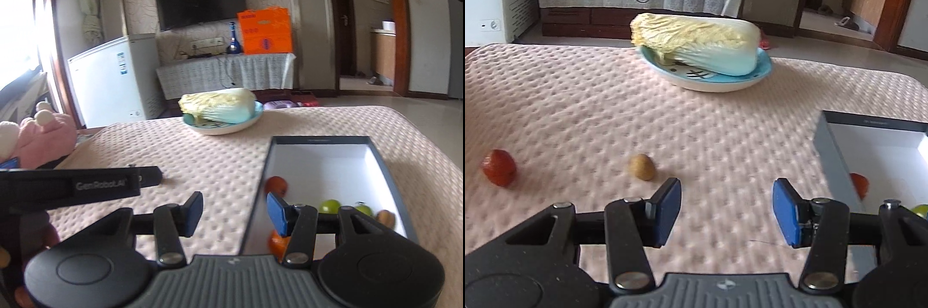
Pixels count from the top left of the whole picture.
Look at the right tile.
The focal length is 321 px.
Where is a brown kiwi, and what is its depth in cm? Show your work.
Position in the image: (642, 167)
Endpoints: (629, 161), (658, 173)
Size in the image = sqrt((658 - 629)**2 + (173 - 161)**2) = 31 px
Actual size ~ 2.8 cm
Depth = focal length * actual size / size in the image = 321 * 2.8 / 31 = 29.0 cm
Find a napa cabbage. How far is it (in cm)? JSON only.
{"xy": [696, 41], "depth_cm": 44.1}
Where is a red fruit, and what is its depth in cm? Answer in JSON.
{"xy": [498, 167], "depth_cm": 22.5}
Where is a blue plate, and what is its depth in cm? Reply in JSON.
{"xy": [711, 84], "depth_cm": 40.4}
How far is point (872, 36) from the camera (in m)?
2.77
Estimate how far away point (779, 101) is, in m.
0.45
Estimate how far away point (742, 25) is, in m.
0.46
